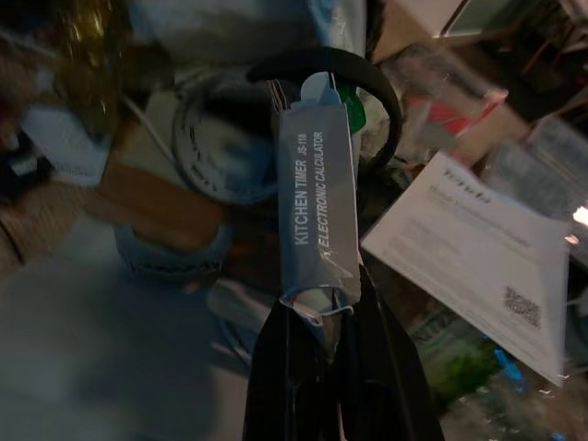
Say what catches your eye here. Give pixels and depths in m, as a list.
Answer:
- slim grey kitchen timer box (314, 207): 0.083 m

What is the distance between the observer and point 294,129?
0.314 feet

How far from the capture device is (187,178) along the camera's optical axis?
0.665 feet

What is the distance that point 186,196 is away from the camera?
0.644ft

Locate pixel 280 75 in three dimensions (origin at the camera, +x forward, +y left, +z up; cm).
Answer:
(11.5, 0.4, 4.5)

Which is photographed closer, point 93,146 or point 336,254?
point 336,254

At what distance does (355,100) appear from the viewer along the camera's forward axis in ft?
0.408

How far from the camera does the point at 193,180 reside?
0.666 feet

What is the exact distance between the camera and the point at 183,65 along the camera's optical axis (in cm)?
22.6

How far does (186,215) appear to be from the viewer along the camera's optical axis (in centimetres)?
19.0

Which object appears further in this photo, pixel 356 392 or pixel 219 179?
pixel 219 179

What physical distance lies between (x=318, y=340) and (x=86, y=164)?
0.559 feet

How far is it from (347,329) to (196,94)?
19.6 centimetres

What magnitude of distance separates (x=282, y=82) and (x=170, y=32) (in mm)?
127

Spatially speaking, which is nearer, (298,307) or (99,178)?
(298,307)

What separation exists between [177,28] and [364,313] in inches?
7.65

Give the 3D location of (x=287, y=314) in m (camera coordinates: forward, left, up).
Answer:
(0.078, 0.001, -0.019)

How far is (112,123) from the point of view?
20.9cm
